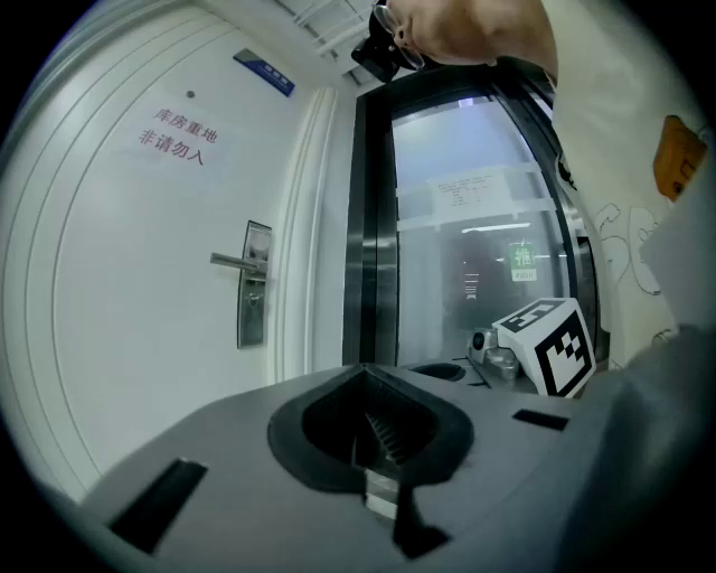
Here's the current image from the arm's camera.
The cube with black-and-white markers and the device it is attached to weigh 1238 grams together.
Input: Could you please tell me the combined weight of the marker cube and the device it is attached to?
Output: 1238 grams
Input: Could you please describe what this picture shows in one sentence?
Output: A fisheye view shows a closed white door with a metal handle and red Chinese writing beside a dark-framed glass door, with part of a person and a cube with black-and-white markers on the right.
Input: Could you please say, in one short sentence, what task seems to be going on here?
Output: Someone seems to be about to open a door, though the exact task isn't certain.
Input: Camera-to-lock plate at (256,287) range? I need it in cm. No need to be exact. Leave out the unit.
Output: 40
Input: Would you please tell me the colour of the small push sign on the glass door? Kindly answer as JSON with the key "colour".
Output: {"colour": "green"}
